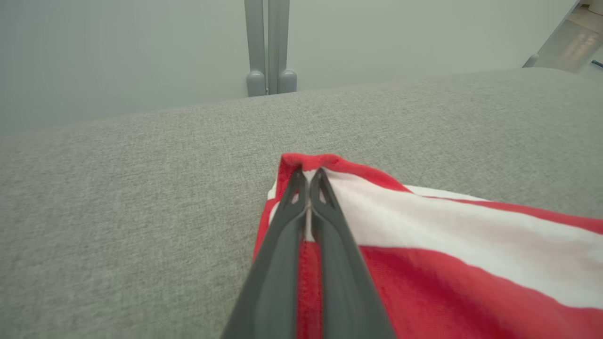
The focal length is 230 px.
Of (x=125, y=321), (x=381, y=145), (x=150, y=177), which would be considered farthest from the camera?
(x=381, y=145)

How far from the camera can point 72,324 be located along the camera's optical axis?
8.2 cm

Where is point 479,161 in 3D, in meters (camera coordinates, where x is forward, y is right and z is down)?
(0.166, 0.131, 0.000)

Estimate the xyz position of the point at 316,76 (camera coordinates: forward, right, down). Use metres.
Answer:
(0.529, 0.035, -0.196)

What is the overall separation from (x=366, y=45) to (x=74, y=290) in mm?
577

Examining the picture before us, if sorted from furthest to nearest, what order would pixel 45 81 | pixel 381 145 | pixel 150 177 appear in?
pixel 45 81, pixel 381 145, pixel 150 177

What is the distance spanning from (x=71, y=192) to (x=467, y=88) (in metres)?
0.36

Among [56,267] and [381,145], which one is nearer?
[56,267]

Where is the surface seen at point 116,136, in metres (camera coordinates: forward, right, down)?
(0.157, -0.129, -0.018)

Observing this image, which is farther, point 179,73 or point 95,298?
point 179,73

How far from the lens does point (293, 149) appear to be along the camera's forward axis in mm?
160

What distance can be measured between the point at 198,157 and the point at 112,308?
8.7 cm

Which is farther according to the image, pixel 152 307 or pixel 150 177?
pixel 150 177

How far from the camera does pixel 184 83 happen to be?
44.8 cm

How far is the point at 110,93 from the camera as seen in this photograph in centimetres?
41.3

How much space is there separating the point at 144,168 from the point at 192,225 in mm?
54

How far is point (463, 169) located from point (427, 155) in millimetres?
25

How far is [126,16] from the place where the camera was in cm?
34.1

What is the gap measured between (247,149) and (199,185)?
0.04 meters

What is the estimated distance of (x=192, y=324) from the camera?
0.285 feet

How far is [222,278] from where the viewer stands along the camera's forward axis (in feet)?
0.33

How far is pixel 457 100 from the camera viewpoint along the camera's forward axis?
234 millimetres

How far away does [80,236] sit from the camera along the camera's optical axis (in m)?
0.11
